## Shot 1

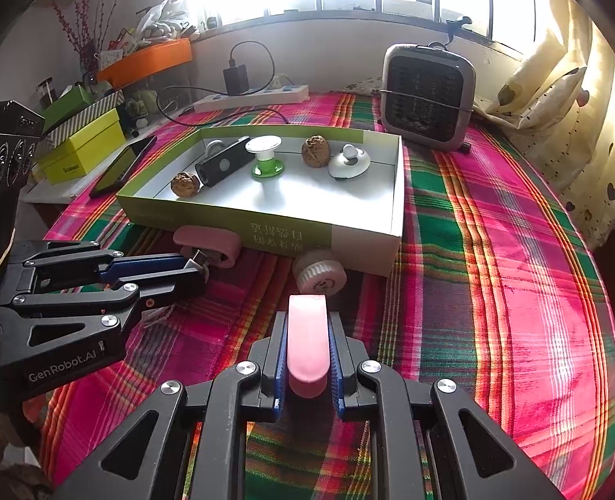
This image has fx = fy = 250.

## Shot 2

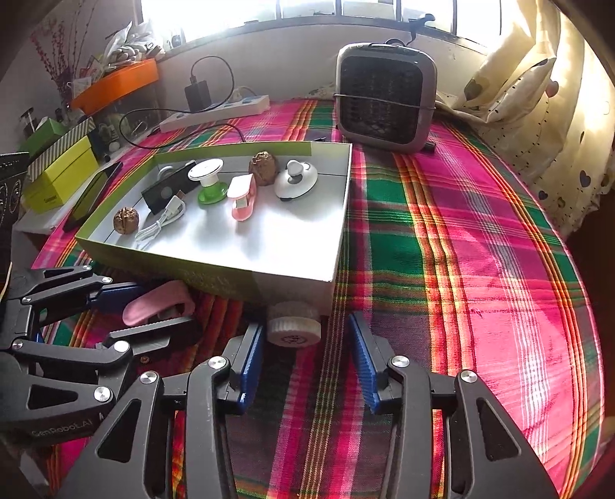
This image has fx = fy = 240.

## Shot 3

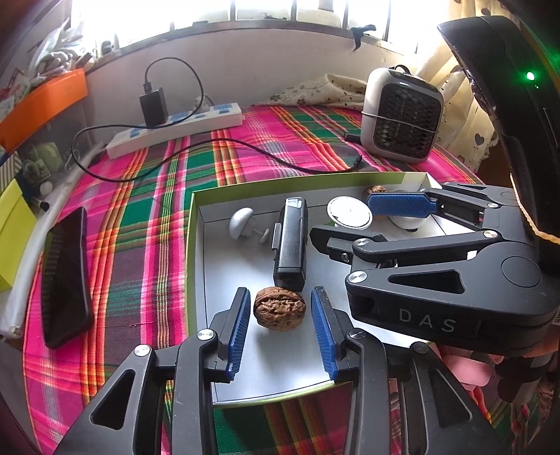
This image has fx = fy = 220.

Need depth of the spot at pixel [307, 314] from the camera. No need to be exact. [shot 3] Looks like 13 cm.
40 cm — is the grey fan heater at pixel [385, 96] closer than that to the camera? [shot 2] Yes.
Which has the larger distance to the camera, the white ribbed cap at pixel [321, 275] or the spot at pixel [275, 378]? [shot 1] The white ribbed cap at pixel [321, 275] is further.
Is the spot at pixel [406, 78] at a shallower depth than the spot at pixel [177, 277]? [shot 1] No.
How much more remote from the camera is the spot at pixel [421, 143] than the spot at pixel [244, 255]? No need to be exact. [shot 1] Roughly 11 cm farther from the camera.
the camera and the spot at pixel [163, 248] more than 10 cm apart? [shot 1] Yes.
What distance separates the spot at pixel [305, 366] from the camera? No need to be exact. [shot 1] Looks like 9 cm.
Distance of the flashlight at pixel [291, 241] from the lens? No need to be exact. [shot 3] It's about 14 cm away.
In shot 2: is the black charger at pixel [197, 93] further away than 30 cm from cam Yes.
